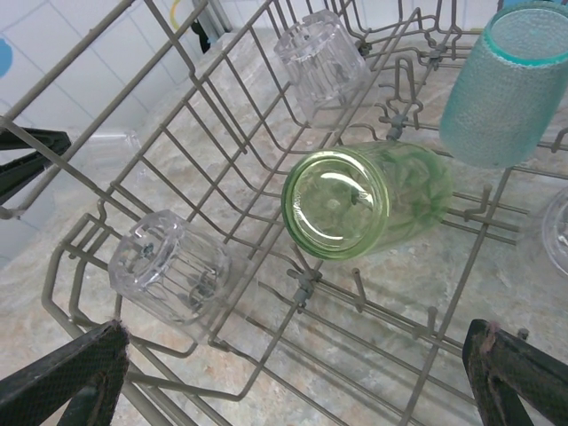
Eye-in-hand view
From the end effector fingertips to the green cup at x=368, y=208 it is 0.10 m.
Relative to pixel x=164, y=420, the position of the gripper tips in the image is higher.
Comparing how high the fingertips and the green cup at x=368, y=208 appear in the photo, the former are lower.
